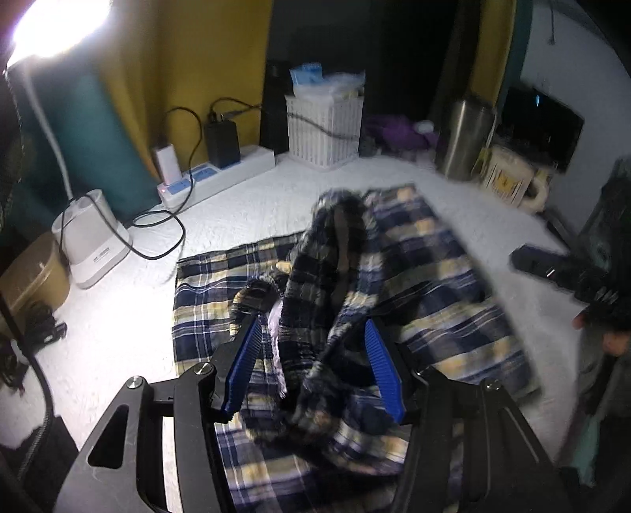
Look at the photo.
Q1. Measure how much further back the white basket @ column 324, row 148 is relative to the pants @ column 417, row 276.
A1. It's 16.7cm deeper.

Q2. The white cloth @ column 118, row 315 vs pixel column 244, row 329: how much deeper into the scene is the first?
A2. Estimated 8.0cm.

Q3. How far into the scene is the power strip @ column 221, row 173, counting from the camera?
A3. It's roughly 31.7cm from the lens.

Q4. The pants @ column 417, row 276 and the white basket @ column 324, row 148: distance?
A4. Somewhere around 25.6cm.

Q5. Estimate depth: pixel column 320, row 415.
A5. Pixel column 320, row 415 sits about 11.5cm away.

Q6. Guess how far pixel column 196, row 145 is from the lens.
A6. Approximately 30.4cm.

